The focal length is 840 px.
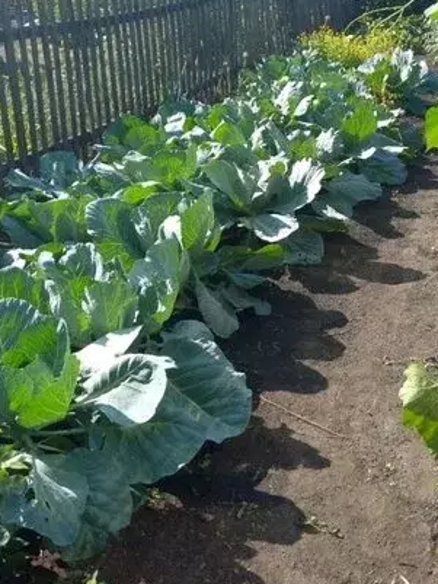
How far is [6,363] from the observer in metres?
2.59

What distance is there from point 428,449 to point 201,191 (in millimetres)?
1988

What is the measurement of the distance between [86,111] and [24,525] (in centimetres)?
547

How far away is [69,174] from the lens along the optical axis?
519 cm

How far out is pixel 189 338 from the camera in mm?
3082

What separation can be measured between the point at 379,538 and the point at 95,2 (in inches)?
236

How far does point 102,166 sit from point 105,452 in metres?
2.30

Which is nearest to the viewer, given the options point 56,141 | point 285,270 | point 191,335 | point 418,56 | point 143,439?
point 143,439

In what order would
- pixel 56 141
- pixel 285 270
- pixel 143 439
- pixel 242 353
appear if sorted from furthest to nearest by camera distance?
pixel 56 141 → pixel 285 270 → pixel 242 353 → pixel 143 439

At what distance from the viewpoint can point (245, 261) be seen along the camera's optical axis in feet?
14.0

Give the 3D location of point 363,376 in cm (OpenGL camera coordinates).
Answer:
(61, -36, -361)

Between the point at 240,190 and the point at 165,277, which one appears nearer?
the point at 165,277

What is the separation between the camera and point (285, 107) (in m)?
6.08

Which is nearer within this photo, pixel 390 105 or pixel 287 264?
pixel 287 264

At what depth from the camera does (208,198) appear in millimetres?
3691

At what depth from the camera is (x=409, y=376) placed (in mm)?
2570

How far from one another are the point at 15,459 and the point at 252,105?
4.26m

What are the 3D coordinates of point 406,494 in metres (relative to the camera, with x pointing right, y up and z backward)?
(0.62, -0.66, -2.84)

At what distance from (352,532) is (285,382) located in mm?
983

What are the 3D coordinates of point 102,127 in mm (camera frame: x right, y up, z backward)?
(-1049, 1484, -7607)

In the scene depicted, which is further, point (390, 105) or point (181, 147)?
point (390, 105)

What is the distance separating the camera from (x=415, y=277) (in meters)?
4.54

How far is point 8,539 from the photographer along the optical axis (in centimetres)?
240
